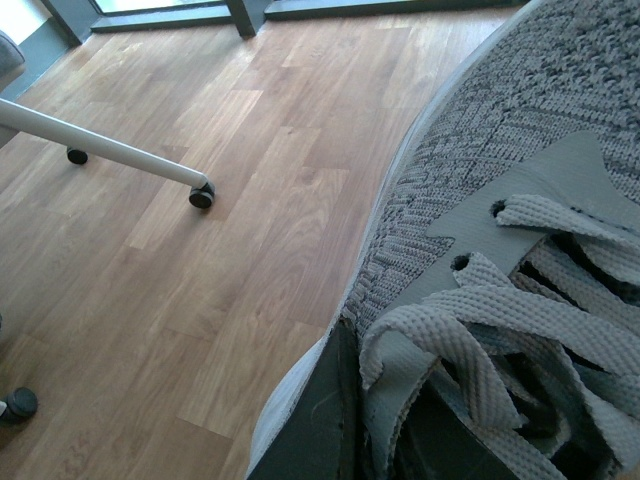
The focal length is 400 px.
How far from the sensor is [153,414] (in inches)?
24.28

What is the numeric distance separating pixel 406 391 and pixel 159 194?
944 mm

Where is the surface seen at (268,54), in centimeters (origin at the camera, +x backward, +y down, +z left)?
(-114.4, -54.6, 14.8)

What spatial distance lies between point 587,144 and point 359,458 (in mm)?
78

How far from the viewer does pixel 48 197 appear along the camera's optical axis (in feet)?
3.403

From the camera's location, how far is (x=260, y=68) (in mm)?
1107

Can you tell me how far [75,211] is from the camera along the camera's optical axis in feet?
3.190

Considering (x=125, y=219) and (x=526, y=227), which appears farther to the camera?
(x=125, y=219)

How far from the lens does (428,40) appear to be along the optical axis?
96.6cm

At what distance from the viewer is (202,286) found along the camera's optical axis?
726 mm

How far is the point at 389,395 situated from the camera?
0.219 ft

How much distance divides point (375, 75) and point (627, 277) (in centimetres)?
96.1

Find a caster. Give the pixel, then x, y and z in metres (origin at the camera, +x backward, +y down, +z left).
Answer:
[201, 196], at (-0.816, -0.098, 0.242)

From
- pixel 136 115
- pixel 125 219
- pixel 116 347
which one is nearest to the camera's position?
pixel 116 347

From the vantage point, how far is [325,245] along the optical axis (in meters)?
0.695

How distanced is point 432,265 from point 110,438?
2.314ft

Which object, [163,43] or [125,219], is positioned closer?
[125,219]

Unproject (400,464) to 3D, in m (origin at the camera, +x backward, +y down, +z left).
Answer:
(-0.067, 0.037, -0.014)
